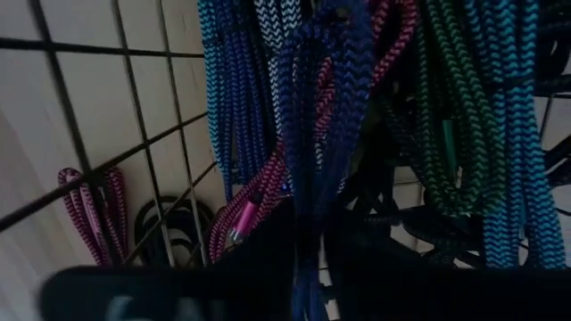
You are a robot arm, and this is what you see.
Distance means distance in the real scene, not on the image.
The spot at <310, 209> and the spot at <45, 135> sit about 5.8 inches from each other.
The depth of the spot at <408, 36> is 3.8 inches.
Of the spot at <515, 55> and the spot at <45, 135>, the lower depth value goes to the spot at <515, 55>.
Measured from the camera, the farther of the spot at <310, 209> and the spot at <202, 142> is the spot at <202, 142>.
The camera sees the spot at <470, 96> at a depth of 3.5 inches.
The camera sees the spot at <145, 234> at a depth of 6.7 inches.
